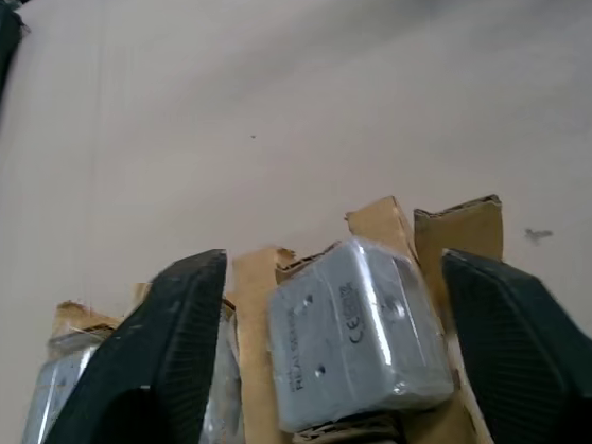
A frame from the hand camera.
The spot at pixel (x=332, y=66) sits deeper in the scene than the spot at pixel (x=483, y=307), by 154 millimeters.
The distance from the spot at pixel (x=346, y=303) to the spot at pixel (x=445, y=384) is 29 millimeters.
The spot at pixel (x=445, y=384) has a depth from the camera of 96 millimeters.
